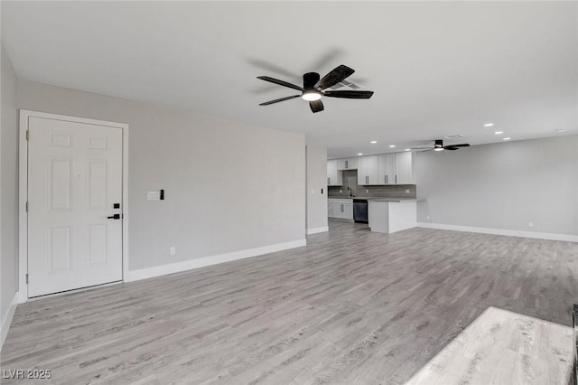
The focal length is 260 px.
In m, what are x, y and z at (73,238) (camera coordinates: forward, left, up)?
(3.36, 2.75, -0.58)

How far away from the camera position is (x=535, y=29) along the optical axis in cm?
211

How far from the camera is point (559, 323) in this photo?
8.37ft

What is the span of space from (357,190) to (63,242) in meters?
9.39

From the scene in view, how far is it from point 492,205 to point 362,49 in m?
7.38

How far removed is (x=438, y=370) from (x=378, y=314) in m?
0.86

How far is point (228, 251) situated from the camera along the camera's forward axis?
482 cm

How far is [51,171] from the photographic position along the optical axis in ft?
10.6

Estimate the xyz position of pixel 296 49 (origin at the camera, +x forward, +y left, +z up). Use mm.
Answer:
(2396, -70, 1306)

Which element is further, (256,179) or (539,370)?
(256,179)

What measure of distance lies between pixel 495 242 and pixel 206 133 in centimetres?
703

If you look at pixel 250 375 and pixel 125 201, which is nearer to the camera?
pixel 250 375

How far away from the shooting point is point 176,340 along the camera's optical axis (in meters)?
2.30

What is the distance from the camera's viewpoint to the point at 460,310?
2846 millimetres

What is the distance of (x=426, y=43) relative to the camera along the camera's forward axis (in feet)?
7.66

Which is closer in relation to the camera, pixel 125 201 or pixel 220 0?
pixel 220 0

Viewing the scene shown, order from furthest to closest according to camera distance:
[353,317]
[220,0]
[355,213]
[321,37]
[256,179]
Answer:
[355,213]
[256,179]
[353,317]
[321,37]
[220,0]

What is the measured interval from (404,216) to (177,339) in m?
7.60

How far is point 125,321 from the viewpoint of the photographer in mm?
2641

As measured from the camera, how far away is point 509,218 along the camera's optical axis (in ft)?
23.6

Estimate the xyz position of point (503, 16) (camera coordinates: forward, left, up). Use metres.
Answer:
(1.96, -1.60, 1.31)

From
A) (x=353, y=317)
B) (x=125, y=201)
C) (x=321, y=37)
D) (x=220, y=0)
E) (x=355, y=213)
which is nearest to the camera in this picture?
(x=220, y=0)

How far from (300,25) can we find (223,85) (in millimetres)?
1487
